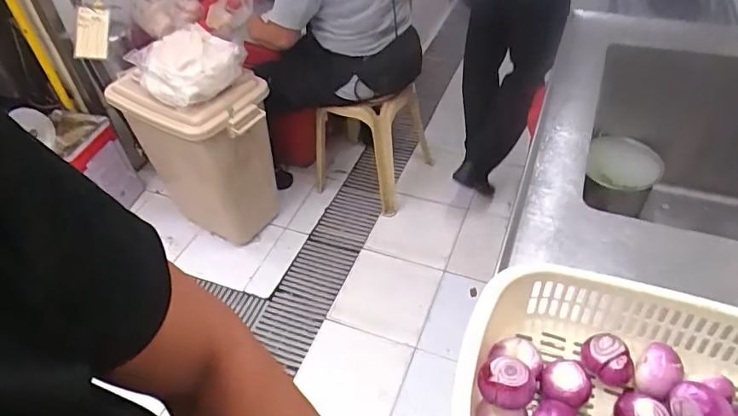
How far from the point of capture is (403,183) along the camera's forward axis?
193.6 cm

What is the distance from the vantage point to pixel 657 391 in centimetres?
52.2

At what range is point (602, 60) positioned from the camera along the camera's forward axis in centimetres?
100.8

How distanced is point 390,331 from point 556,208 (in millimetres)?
922

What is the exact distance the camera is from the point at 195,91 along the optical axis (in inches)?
53.25

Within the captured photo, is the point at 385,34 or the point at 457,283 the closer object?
the point at 385,34

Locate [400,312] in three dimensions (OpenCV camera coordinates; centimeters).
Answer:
(10.0, 32.6, 161.8)

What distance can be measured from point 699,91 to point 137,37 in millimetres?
1710

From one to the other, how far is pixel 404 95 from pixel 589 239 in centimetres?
98.7

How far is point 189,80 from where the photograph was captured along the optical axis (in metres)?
1.353

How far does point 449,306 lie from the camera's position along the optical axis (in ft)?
5.266

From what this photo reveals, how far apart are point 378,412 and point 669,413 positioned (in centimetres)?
99.7

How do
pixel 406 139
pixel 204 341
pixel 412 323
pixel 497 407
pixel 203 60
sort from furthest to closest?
pixel 406 139
pixel 412 323
pixel 203 60
pixel 497 407
pixel 204 341

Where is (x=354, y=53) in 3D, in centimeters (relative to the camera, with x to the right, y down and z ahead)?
(-4.0, -44.4, 148.7)

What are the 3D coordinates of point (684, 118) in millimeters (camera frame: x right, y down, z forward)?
(660, -186, 1083)

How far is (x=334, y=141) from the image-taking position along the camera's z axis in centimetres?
202.8

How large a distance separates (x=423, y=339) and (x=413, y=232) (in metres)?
0.421

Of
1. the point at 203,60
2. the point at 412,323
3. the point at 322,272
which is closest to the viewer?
the point at 203,60

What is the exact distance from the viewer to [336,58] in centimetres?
152.9

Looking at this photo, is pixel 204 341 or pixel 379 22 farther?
pixel 379 22

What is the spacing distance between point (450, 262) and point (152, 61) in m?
1.093

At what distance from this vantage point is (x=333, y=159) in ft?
6.499
